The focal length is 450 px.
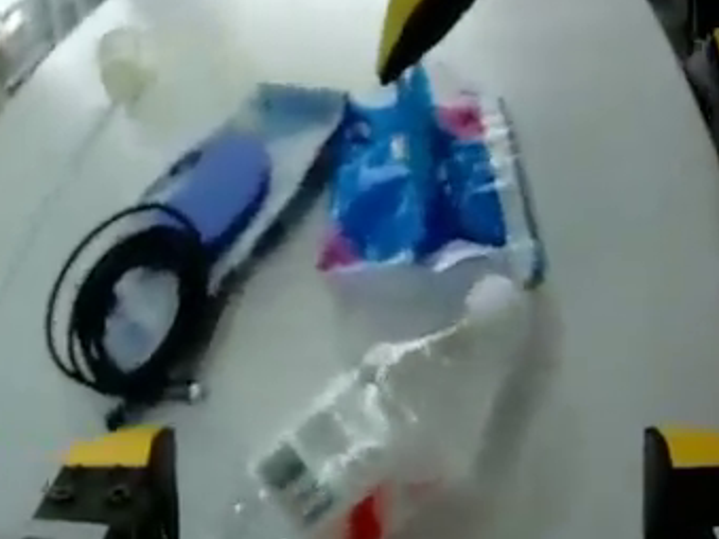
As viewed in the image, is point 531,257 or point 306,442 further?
point 531,257

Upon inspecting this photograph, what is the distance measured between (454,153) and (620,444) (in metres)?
0.172

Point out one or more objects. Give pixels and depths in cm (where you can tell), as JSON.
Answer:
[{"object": "blue pack", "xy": [427, 185], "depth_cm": 20.6}, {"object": "empty clear bottle", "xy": [378, 436]}]

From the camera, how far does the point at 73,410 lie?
23.7 centimetres

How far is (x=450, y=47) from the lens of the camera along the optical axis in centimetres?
31.6

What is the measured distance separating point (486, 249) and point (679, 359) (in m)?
0.101

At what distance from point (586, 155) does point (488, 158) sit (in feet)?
0.188

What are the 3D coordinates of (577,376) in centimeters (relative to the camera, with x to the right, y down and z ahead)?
(9.0, 4.6, 16.9)

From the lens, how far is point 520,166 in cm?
23.5

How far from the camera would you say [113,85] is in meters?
0.440

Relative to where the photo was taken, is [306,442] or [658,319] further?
[658,319]

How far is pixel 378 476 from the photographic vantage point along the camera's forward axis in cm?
12.5

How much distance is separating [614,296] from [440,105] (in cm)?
16.8

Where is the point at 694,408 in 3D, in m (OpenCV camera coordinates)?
(0.137, 0.061, 0.142)

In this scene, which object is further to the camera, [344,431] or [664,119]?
[664,119]

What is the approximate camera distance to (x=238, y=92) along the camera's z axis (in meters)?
0.367

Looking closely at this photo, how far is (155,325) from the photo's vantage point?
0.240 metres

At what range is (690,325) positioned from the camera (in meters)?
0.160
